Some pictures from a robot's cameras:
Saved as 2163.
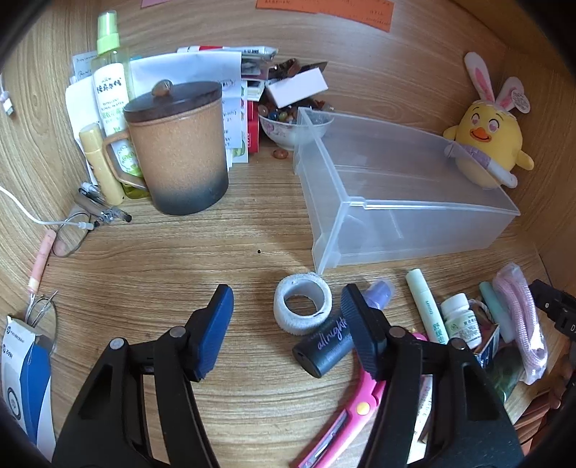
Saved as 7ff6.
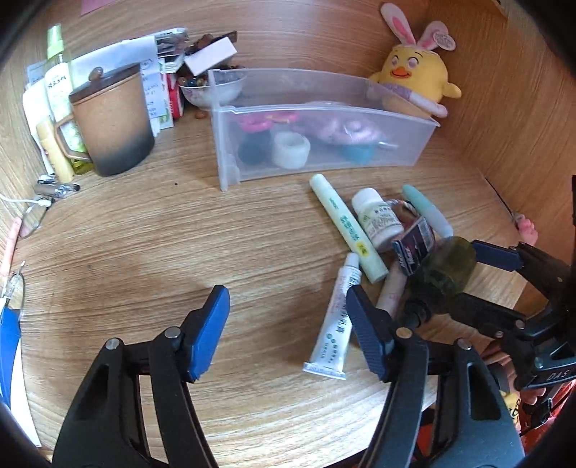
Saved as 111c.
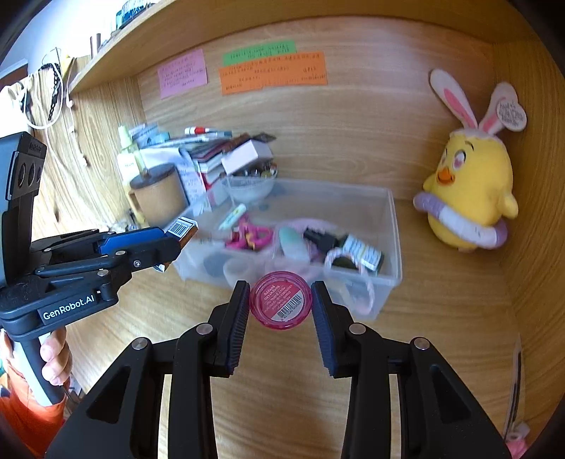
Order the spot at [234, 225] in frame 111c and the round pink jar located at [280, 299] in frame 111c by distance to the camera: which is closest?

The round pink jar located at [280, 299] in frame 111c is nearer.

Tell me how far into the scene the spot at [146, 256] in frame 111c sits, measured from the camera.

It's roughly 0.127 m from the lens.

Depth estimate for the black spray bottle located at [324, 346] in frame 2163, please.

It's about 0.112 m away.

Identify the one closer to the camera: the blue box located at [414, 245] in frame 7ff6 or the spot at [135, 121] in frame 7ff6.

The nearer one is the blue box located at [414, 245] in frame 7ff6.

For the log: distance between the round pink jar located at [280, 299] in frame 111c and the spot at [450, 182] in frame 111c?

0.269 m

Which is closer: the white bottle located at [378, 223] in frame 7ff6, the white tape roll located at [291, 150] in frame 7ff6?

Pretty sure it's the white bottle.

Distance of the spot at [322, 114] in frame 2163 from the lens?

Close to 0.225 m.

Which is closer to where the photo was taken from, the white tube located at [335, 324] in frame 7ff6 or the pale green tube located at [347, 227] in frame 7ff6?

The white tube, I think.

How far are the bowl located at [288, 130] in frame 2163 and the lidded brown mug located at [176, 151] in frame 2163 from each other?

Roughly 0.149 m.

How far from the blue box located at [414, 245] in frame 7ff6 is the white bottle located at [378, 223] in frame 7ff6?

approx 0.032 m

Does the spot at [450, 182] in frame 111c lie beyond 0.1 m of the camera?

Yes

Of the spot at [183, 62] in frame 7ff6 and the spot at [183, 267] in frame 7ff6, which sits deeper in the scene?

My answer is the spot at [183, 62] in frame 7ff6.

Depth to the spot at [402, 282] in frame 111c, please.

Depth: 0.233 m.

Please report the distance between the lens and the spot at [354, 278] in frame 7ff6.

Its depth is about 0.137 m.

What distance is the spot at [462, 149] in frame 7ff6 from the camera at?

The camera is 0.339 m from the spot at [462, 149] in frame 7ff6.

